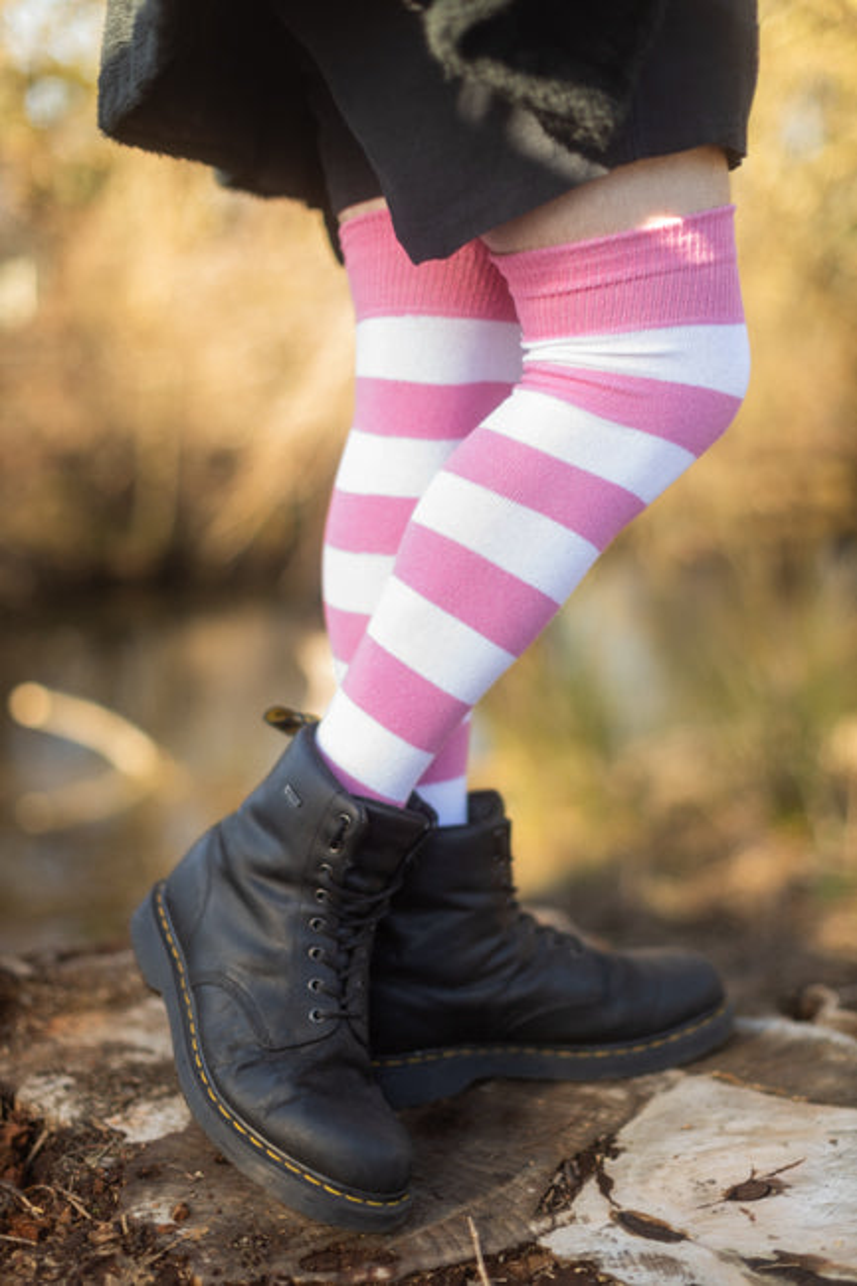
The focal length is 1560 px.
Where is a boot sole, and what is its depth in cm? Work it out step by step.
Pixel: (547, 1061)
Edge pixels: (380, 1081), (729, 1033)
Apparent size = √((729 - 380)² + (1081 - 1033)²) = 352 px
Physical size ≈ 23.1 cm
Depth = focal length × physical size / apparent size = 1560 × 23.1 / 352 = 102.4 cm
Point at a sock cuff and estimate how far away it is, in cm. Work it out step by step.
Pixel: (630, 277)
Edge pixels: (511, 293), (735, 264)
Apparent size = √((735 - 511)² + (293 - 264)²) = 226 px
Physical size ≈ 12.4 cm
Depth = focal length × physical size / apparent size = 1560 × 12.4 / 226 = 85.6 cm
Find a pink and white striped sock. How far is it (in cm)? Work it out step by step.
Pixel: (412, 430)
Edge pixels: (388, 216), (442, 822)
Apparent size = √((442 - 388)² + (822 - 216)²) = 608 px
Physical size ≈ 38.7 cm
Depth = focal length × physical size / apparent size = 1560 × 38.7 / 608 = 99.3 cm
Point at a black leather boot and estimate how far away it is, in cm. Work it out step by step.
Pixel: (287, 990)
Edge pixels: (299, 733), (303, 1211)
Apparent size = √((303 - 299)² + (1211 - 733)²) = 478 px
Physical size ≈ 27.9 cm
Depth = focal length × physical size / apparent size = 1560 × 27.9 / 478 = 91.1 cm
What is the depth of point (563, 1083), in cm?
102.5
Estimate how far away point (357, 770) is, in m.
0.909
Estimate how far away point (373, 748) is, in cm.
90.3
